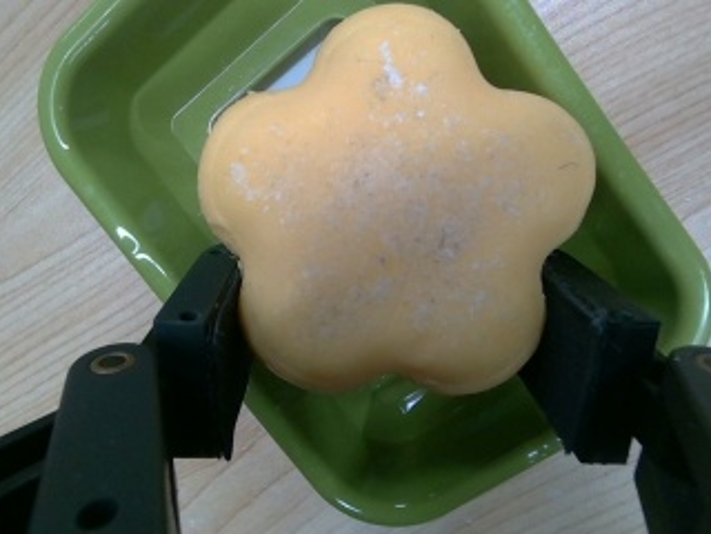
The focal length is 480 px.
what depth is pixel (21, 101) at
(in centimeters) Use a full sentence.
Relative to the camera, pixel (21, 101) sits at a depth of 13.1 cm.
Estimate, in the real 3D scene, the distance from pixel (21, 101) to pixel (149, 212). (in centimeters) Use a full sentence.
The real-world distance between pixel (21, 101) and pixel (149, 212) is approximately 6.7 cm.
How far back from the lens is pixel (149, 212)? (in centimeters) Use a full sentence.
The range from the camera to pixel (149, 212) is 10.3 cm.
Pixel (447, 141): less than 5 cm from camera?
No
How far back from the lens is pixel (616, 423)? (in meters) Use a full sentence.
From where the picture was taken, pixel (616, 423) is about 0.077 m away.
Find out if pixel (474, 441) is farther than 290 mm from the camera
No
